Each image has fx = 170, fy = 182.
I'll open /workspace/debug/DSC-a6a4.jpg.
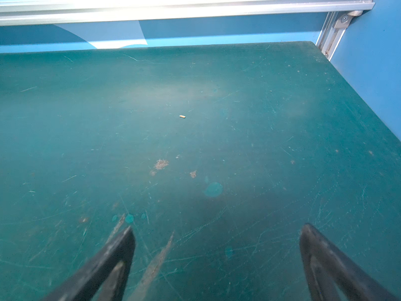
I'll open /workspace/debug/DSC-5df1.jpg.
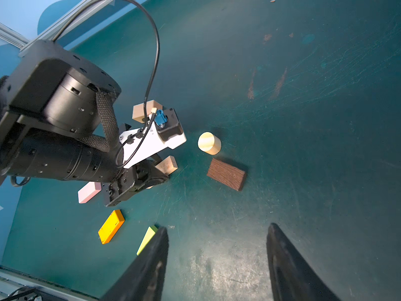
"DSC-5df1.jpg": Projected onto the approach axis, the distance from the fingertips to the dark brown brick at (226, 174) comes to 15.1 cm.
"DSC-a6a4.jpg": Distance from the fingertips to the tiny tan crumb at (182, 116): 17.8 cm.
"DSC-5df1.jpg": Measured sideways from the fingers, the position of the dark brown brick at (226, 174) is 2.4 cm to the right.
